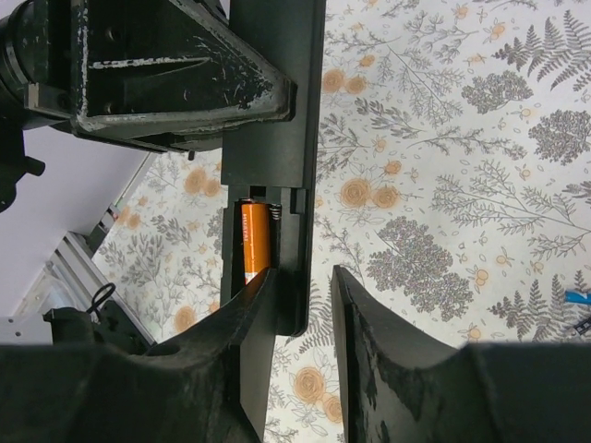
The camera's distance to the spot at pixel (213, 223) comes out to 60.5 centimeters.
Measured from the camera, the spot at pixel (488, 118) is 45.1 centimeters away.
The z-distance from the camera to the spot at pixel (264, 52) is 14.4 centimeters.
A straight line from the spot at pixel (213, 223) to the spot at pixel (281, 264) would be 47.6 centimeters long.
Measured in 3D, the distance from the spot at pixel (341, 48) to the spot at pixel (264, 52) is 49.1 centimeters.
Comparing the spot at pixel (281, 264) and the spot at pixel (341, 48), the smaller distance from the camera belongs to the spot at pixel (281, 264).
The camera depth at the spot at pixel (366, 57) is 56.1 centimeters.
